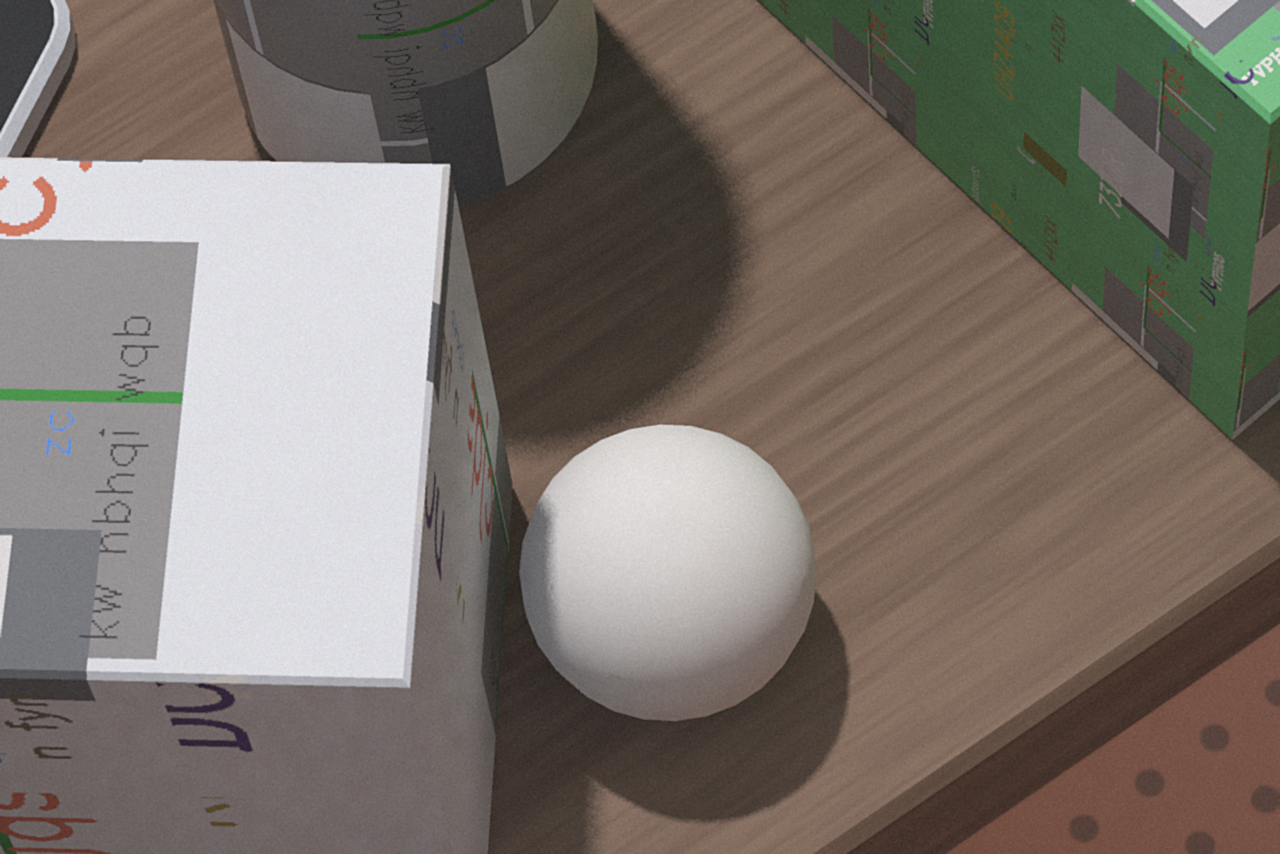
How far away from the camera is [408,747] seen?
576 millimetres

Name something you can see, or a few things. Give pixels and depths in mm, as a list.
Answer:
- ball (668, 572): 624 mm

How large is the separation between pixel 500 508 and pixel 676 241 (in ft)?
0.182

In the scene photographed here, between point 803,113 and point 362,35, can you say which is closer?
point 362,35

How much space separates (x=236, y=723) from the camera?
572 millimetres

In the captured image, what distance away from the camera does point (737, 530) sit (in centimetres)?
62.7

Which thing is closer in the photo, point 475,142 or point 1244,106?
point 1244,106

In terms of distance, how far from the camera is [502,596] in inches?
26.03

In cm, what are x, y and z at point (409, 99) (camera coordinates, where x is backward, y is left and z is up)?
(-65.9, 3.2, 4.5)

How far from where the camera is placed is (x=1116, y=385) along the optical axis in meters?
0.674

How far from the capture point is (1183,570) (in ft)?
2.170

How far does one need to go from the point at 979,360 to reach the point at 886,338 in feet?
0.045

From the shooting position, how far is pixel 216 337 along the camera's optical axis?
22.82 inches

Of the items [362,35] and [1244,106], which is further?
[362,35]

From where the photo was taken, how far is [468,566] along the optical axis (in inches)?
24.34

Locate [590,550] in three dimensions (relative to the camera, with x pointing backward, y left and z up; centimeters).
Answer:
(-62.7, 0.6, -1.6)

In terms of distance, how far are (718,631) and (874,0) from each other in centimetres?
9.8

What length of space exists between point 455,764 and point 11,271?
85 millimetres
